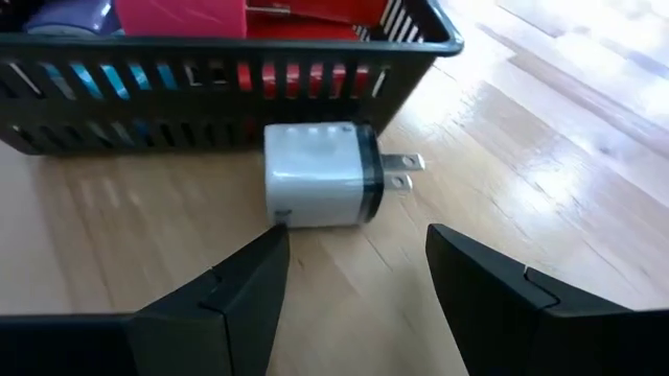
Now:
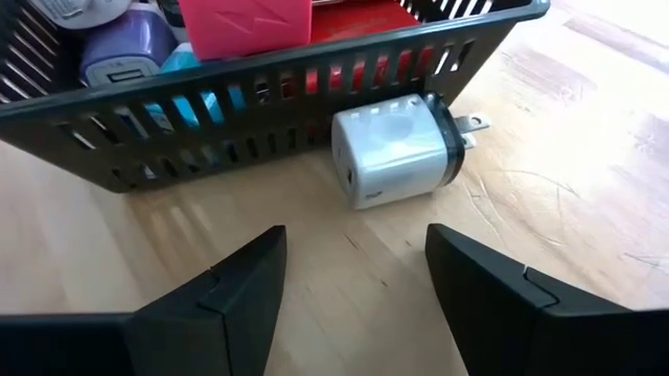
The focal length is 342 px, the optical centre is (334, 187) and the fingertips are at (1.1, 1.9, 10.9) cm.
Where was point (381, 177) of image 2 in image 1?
[290, 193]
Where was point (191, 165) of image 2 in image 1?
[105, 140]
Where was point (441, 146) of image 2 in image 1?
[359, 176]
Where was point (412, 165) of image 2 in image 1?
[325, 188]
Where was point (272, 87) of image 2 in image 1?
[202, 74]
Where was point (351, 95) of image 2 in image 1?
[286, 100]
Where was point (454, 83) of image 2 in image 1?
[384, 111]
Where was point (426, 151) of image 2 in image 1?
[342, 177]
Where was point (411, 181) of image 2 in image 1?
[323, 206]
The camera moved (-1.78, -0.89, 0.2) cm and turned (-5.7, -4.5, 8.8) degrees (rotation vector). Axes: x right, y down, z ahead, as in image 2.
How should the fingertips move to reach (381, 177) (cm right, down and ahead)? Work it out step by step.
In image 1: (290, 193)
Lens distortion: small
With the camera's turn undone = (290, 193) rotated by (5.7, 4.5, -8.8) degrees = (316, 164)
Disparity in x = 316 - 381 = -65 px
Pixels from centre = 316 - 334 = -18 px
Depth = (focal length · move right - pixels from centre · move ahead) / disparity = (342 · (-1.78) - (-18) · 0.2) / (-65) = (-608.76 - (-3.6)) / (-65) = -605.16 / (-65) = 9.3 cm
Right of the camera = (x - centre x) · depth / focal length = (381 - 334) · 9.3 / 342 = 1.3 cm
Down from the camera = (y - centre y) · depth / focal length = (177 - 187) · 9.3 / 342 = -0.3 cm
From the fingertips = (right, down, depth) - fingertips = (1.3, -0.3, 9.3) - (1.1, 1.9, 10.9) = (0.2, -2.2, -1.6) cm
Is that point where the fingertips would close? no
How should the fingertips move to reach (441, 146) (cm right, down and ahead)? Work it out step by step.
In image 1: (359, 176)
Lens distortion: small
With the camera's turn undone = (359, 176) rotated by (5.7, 4.5, -8.8) degrees = (382, 136)
Disparity in x = 382 - 441 = -59 px
Pixels from centre = 382 - 334 = 48 px
Depth = (focal length · move right - pixels from centre · move ahead) / disparity = (342 · (-1.78) - 48 · 0.2) / (-59) = (-608.76 - 9.6) / (-59) = -618.36 / (-59) = 10.5 cm
Right of the camera = (x - centre x) · depth / focal length = (441 - 334) · 10.5 / 342 = 3.3 cm
Down from the camera = (y - centre y) · depth / focal length = (146 - 187) · 10.5 / 342 = -1.3 cm
From the fingertips = (right, down, depth) - fingertips = (3.3, -1.3, 10.5) - (1.1, 1.9, 10.9) = (2.2, -3.2, -0.4) cm
Is that point where the fingertips would close? no
